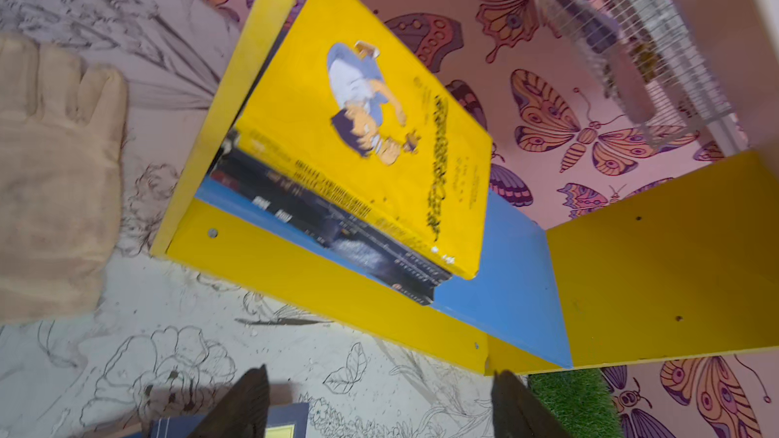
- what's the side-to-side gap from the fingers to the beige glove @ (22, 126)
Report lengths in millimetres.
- Left: 303 millimetres
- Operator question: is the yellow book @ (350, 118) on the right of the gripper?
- No
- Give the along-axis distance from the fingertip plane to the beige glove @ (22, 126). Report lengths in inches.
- Approx. 8.8 inches
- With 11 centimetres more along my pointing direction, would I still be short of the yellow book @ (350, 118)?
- Yes
